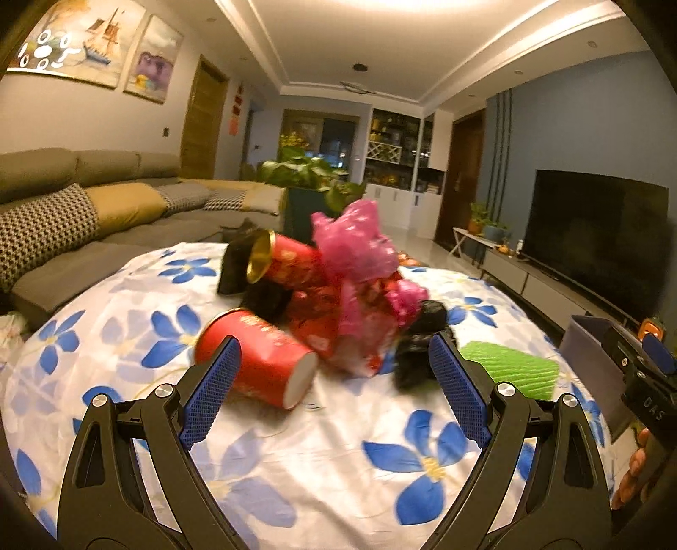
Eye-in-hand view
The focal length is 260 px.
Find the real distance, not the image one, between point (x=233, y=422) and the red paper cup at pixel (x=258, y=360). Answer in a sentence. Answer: A straight line from point (x=233, y=422) to the red paper cup at pixel (x=258, y=360) would be 0.058 meters long.
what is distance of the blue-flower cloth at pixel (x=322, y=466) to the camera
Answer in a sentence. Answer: The camera depth at the blue-flower cloth at pixel (x=322, y=466) is 0.142 meters.
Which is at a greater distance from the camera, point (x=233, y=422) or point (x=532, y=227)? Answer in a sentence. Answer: Given point (x=233, y=422) and point (x=532, y=227), the farther one from the lens is point (x=532, y=227).
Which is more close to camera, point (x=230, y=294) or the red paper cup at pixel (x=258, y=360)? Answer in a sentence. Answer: Comparing how far point (x=230, y=294) and the red paper cup at pixel (x=258, y=360) are from the camera, the nearer is the red paper cup at pixel (x=258, y=360).
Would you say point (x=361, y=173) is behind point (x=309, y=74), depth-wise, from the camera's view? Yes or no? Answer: Yes
